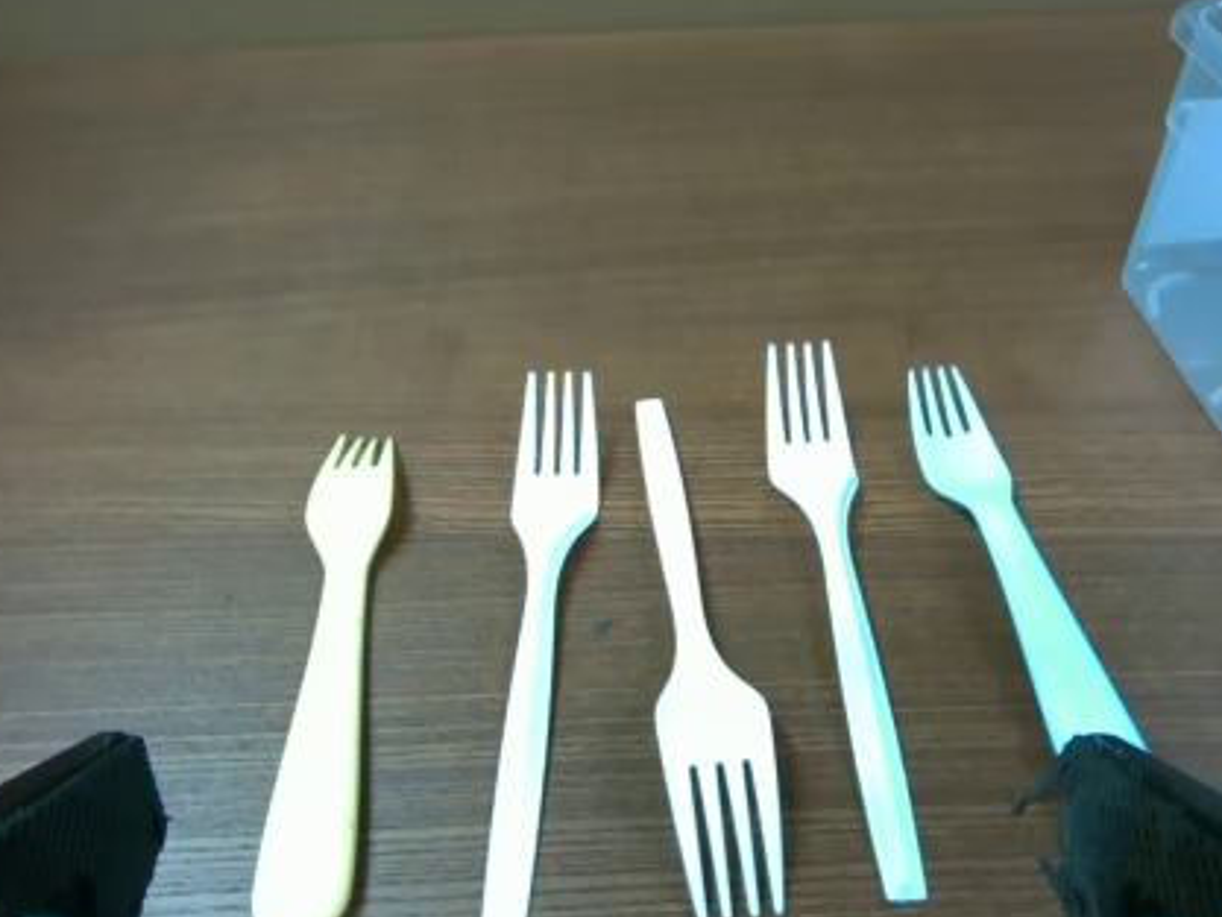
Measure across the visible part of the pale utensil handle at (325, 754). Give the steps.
Real size ≈ 2.0 cm
Opposite edges: (284, 747), (359, 761)
Size in pixels = √((359 - 284)² + (761 - 747)²) = 76 px
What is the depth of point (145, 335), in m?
0.37
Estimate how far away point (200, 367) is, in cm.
35.6
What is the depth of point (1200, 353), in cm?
31.3
